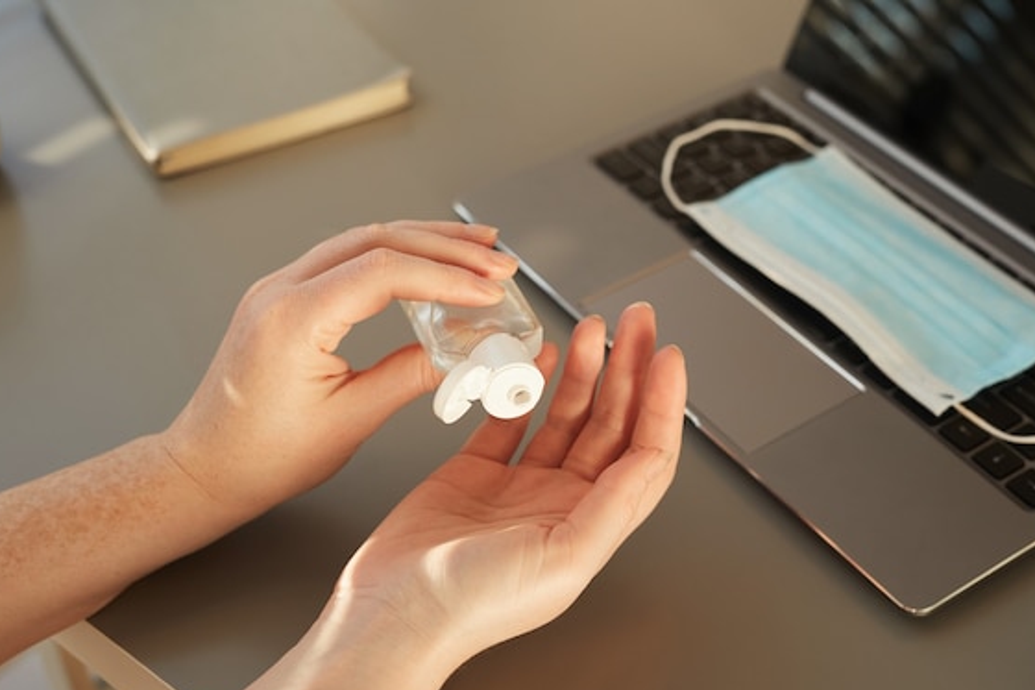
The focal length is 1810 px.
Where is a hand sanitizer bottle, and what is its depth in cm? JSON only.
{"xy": [481, 354], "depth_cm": 73.5}
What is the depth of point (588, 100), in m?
1.059
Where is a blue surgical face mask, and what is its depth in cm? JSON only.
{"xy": [888, 276], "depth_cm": 92.3}
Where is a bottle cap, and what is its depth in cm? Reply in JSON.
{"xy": [492, 381], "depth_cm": 72.8}
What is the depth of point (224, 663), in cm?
76.2
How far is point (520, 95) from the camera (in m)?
1.063
